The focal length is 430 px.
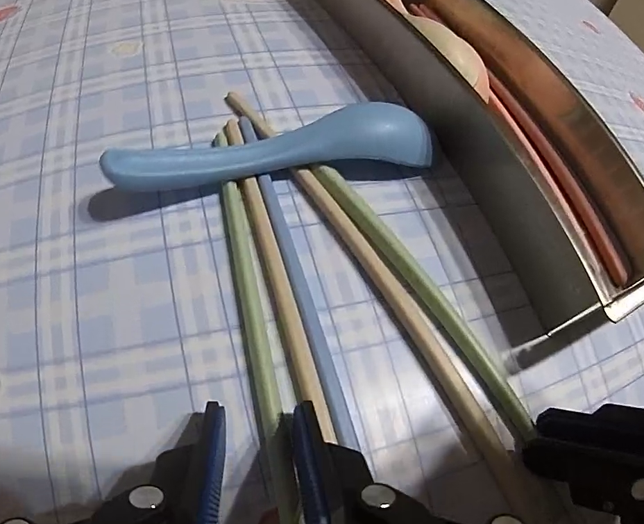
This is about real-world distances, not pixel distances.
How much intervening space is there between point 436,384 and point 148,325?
0.333 ft

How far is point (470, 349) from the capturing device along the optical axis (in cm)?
14.8

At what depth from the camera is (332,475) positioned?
83 millimetres

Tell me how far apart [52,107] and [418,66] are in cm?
18.1

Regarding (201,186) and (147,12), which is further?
(147,12)

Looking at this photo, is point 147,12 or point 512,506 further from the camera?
point 147,12

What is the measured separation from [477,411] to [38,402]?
5.93 inches

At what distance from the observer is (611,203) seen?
194 millimetres

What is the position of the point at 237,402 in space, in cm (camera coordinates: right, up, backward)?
(-2.6, -4.4, -12.7)

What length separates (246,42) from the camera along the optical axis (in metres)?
0.219

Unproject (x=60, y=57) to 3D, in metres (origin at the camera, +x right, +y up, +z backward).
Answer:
(-0.145, 0.126, -0.195)

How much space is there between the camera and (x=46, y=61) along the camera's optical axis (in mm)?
192

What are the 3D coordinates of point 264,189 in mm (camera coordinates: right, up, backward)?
(-22, 28, -163)

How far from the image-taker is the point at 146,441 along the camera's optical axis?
0.115 m

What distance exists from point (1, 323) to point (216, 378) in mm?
83

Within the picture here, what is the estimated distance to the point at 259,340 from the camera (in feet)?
0.442

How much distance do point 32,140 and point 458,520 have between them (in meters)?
0.238

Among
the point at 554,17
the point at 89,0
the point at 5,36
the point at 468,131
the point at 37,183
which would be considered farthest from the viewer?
the point at 554,17

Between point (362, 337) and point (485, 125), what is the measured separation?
10.0 cm

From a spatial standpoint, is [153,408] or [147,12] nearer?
[153,408]

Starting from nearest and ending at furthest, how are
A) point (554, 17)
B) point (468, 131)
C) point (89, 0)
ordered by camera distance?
1. point (468, 131)
2. point (89, 0)
3. point (554, 17)

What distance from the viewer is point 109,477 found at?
0.106 meters

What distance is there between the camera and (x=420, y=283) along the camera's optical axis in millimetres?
155
